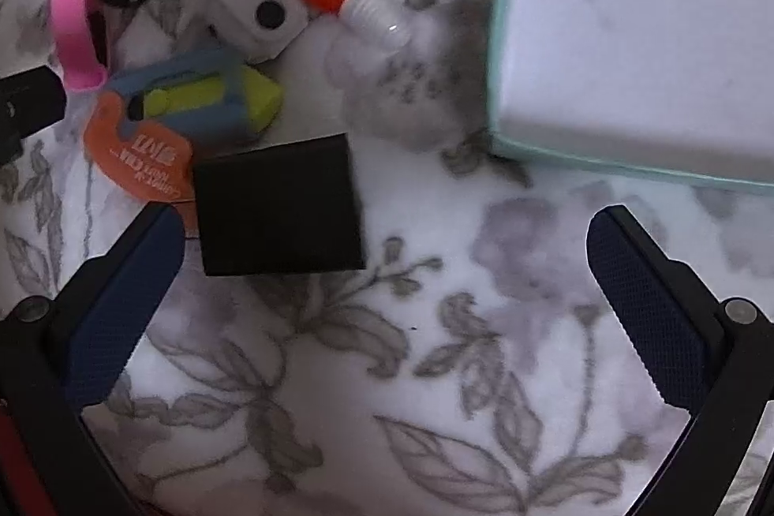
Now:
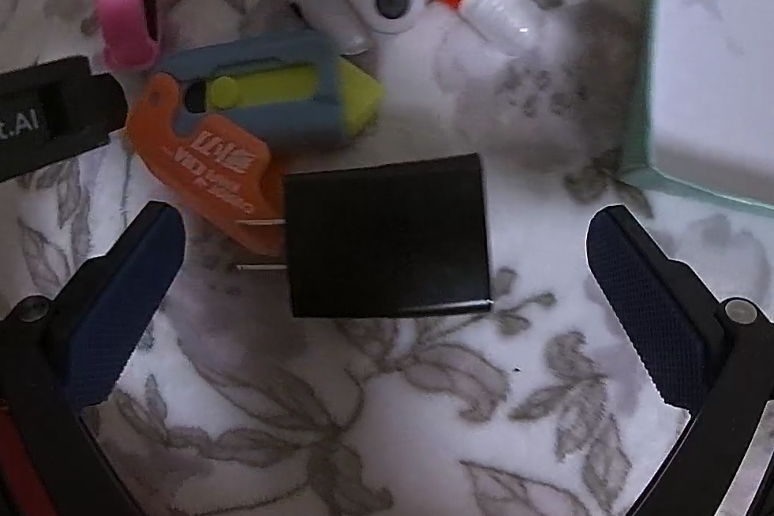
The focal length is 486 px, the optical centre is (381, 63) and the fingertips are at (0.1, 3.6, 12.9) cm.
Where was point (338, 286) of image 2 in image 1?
[237, 251]
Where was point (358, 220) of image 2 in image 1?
[249, 191]
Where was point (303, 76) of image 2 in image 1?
[213, 84]
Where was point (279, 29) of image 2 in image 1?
[200, 47]
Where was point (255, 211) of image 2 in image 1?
[180, 195]
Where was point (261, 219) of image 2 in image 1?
[184, 201]
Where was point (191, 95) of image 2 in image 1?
[132, 106]
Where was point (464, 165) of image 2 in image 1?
[332, 144]
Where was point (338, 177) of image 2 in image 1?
[233, 158]
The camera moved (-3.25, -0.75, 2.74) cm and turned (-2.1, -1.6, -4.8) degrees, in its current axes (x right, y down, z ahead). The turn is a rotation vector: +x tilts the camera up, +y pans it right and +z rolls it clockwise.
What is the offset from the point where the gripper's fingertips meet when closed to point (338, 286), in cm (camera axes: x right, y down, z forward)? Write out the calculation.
Match in image 1: (237, 251)
Lens distortion: too large to triangulate
Depth by eye ≈ 10.9 cm
Right of the camera ≈ -1.1 cm
Down from the camera ≈ 5.4 cm
From the fingertips = (right, down, depth) - fingertips = (-1.1, 5.4, 10.9) - (0.1, 3.6, 12.9) = (-1.2, 1.8, -2.0) cm
Between the fingers? maybe
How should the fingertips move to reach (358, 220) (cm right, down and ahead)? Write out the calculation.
Match in image 1: (249, 191)
Lens distortion: small
Without the rotation = (249, 191) rotated by (2.1, 1.6, 4.8) degrees = (255, 161)
Parallax in x = 255 - 358 = -103 px
Pixels from centre = 255 - 381 = -126 px
Depth = (focal length * move right - pixels from centre * move ahead) / parallax = (486 * (-3.25) - (-126) * 2.74) / (-103) = (-1579.5 - (-345.24)) / (-103) = -1234.26 / (-103) = 12.0 cm
Right of the camera = (x - centre x) * depth / focal length = (358 - 381) * 12.0 / 486 = -0.6 cm
Down from the camera = (y - centre y) * depth / focal length = (220 - 63) * 12.0 / 486 = 3.9 cm
From the fingertips = (right, down, depth) - fingertips = (-0.6, 3.9, 12.0) - (0.1, 3.6, 12.9) = (-0.7, 0.3, -0.9) cm
Between the fingers? yes
